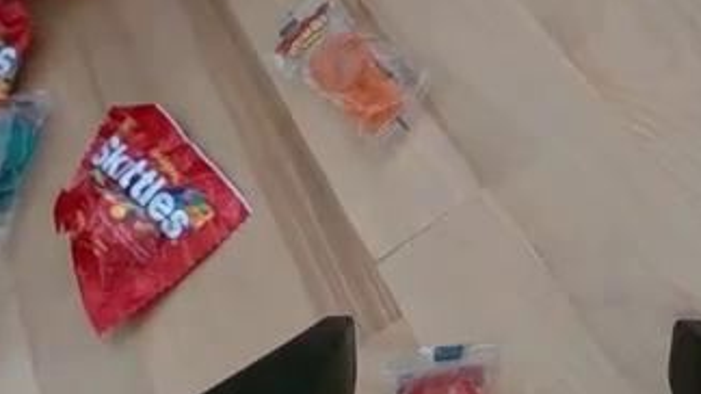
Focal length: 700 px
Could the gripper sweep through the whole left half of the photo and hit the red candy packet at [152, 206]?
yes
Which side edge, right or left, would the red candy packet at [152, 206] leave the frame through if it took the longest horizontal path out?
right
